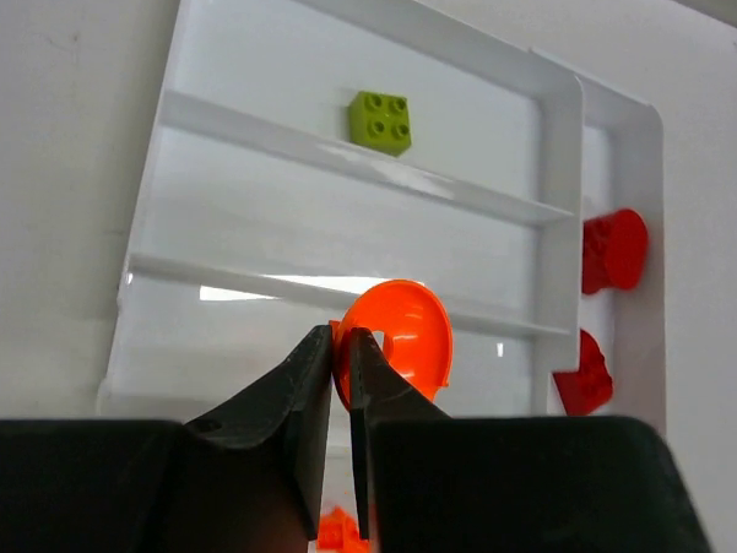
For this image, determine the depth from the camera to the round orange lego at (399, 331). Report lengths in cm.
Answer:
16.1 cm
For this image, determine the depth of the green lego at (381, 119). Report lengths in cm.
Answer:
28.3 cm
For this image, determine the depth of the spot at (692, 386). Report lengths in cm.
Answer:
40.6 cm
